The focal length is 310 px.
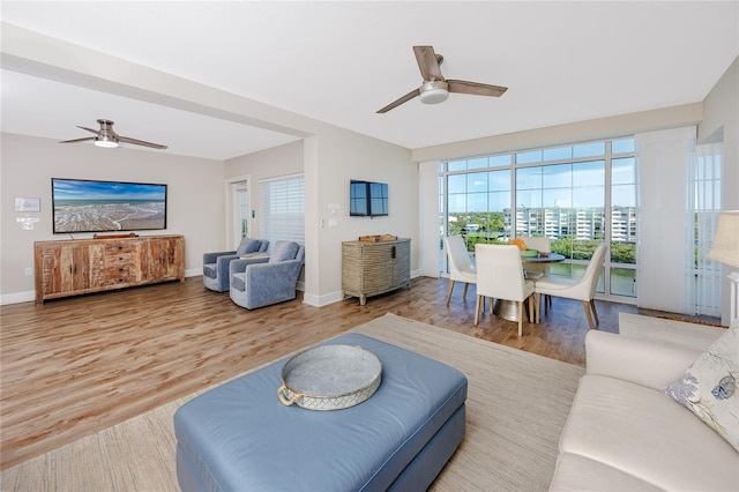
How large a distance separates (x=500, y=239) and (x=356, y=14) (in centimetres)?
452

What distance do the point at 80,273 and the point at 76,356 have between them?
2.78 m

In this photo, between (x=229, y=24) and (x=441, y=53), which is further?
(x=441, y=53)

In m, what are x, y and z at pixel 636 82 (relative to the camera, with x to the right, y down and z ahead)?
(2.67, -1.63, 3.10)

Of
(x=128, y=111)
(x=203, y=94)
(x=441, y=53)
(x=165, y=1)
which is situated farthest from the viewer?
(x=128, y=111)

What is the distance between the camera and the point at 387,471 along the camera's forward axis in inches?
43.8

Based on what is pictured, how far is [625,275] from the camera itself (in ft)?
14.9

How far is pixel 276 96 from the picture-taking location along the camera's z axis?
3.38 metres

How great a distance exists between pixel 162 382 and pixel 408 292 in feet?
11.6

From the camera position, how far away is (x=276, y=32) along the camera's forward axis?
88.3 inches

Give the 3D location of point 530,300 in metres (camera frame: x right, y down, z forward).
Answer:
(1.93, 0.66, 3.71)

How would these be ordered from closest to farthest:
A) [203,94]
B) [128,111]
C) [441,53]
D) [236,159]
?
1. [441,53]
2. [203,94]
3. [128,111]
4. [236,159]

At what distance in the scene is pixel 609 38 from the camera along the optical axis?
92.0 inches

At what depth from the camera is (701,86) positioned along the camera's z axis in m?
3.18

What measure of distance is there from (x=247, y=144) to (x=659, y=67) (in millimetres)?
5495

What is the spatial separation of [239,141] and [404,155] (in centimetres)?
295

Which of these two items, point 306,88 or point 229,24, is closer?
point 229,24

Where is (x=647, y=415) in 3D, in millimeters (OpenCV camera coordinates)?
(1099, 669, 1228)

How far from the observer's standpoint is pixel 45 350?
2.90 m

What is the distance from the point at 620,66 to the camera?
9.08ft

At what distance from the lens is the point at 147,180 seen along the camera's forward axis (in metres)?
5.91

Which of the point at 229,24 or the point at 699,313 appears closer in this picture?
the point at 229,24

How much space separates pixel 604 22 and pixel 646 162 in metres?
2.75
